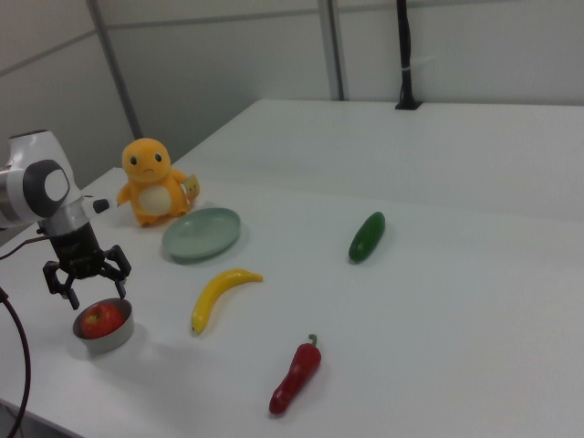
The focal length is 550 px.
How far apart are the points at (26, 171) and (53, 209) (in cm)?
7.3
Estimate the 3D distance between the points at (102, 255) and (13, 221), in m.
0.197
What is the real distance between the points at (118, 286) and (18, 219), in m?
0.250
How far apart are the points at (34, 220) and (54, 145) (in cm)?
14.1
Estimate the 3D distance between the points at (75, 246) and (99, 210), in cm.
7.9
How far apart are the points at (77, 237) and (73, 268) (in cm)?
7.2
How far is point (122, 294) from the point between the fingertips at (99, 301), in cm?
5.2
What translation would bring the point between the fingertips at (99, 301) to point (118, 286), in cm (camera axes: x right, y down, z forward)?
4.3, -3.3, -2.2
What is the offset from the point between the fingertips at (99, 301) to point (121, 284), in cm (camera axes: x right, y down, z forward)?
4.8, -3.6, -1.8
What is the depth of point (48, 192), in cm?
87.3
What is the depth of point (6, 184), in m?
0.847
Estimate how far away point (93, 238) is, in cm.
102.6
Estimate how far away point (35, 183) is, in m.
0.855
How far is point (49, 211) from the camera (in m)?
0.883
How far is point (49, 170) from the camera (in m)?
0.887
